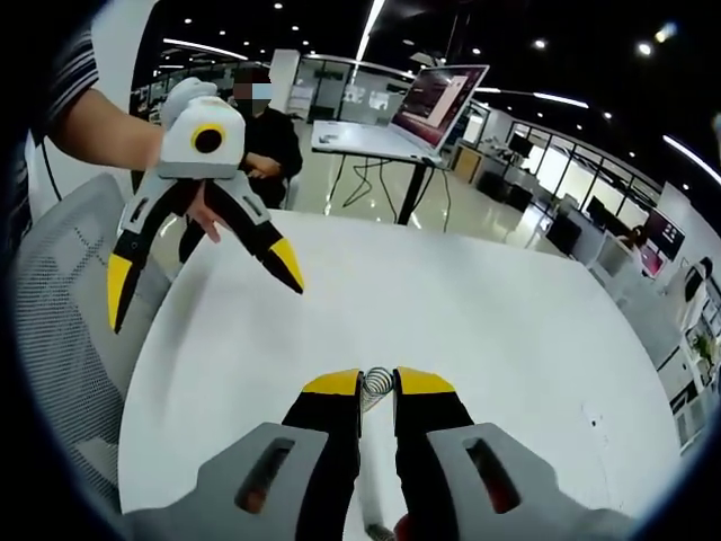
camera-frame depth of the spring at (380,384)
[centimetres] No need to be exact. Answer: 11
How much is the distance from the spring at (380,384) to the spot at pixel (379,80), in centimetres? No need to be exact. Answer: 581
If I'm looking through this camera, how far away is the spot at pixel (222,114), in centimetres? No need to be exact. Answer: 12
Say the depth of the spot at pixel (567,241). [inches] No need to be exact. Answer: 129
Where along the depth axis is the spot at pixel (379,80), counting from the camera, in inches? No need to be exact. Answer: 162
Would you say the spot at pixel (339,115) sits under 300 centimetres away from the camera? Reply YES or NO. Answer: NO
